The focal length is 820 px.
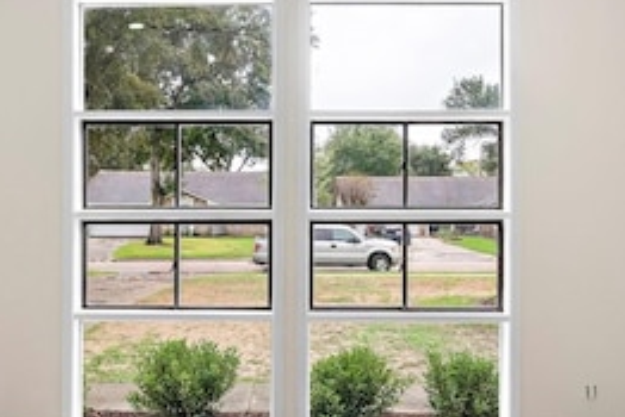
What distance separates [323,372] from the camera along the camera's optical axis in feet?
16.7

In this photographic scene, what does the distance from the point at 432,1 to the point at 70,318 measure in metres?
2.92

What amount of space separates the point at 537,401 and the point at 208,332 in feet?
6.69

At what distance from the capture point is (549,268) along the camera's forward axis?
16.1ft

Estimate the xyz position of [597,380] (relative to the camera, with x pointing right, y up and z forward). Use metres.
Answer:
(1.70, -1.03, 4.91)

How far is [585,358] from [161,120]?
2935 millimetres

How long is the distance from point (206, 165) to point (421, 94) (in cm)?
139

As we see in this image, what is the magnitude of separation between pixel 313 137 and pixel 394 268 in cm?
95

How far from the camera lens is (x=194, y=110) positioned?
496cm

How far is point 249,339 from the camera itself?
16.6 ft

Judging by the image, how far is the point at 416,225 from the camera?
503 centimetres

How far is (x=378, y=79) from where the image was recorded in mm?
5025

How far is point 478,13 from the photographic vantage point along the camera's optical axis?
16.7 feet

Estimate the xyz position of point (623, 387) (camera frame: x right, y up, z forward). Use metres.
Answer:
(1.86, -1.07, 4.92)

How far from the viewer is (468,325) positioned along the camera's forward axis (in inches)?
200

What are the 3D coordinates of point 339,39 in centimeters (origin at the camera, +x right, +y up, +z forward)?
(16, 104, 503)

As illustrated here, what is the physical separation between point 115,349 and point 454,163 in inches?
94.3

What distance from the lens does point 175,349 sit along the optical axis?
16.6 ft
